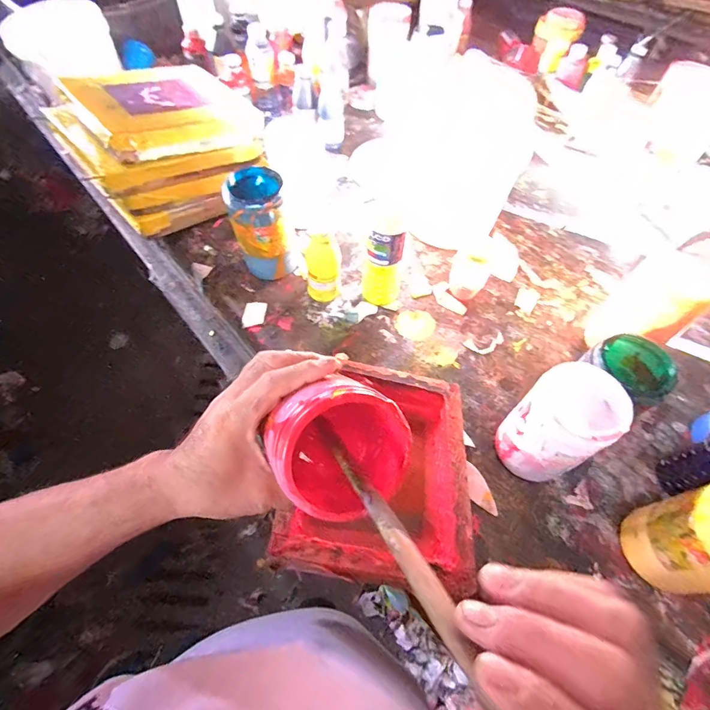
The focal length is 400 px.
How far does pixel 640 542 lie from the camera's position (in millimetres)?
453

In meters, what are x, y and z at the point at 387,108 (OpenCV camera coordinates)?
(0.084, -0.630, 1.015)

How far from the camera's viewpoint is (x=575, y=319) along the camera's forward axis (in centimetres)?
67.8

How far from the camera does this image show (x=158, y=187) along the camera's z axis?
662mm

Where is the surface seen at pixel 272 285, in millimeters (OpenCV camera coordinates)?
(-147, -124, 708)

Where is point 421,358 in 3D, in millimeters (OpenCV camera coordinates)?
(106, 5, 637)

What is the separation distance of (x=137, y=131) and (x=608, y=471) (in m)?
0.844

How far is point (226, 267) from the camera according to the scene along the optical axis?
28.73 inches

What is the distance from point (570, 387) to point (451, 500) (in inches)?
7.23

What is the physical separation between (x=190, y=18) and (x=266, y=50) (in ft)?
0.811

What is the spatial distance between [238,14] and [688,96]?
1.120 meters

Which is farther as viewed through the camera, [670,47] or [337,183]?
[670,47]

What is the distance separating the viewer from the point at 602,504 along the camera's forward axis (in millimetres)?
521

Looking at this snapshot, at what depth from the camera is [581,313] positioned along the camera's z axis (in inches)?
27.00

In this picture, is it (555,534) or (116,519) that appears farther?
(555,534)

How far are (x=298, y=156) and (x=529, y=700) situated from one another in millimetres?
873

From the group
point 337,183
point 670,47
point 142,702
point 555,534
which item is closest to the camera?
point 142,702

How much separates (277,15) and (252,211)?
35.17 inches

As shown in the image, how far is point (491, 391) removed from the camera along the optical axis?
0.602 metres

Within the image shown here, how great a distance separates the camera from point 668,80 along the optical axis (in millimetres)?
904

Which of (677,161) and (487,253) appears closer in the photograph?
(487,253)

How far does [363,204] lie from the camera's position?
0.836m

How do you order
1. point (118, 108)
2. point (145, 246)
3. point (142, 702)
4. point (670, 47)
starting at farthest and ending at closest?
point (670, 47) → point (145, 246) → point (118, 108) → point (142, 702)
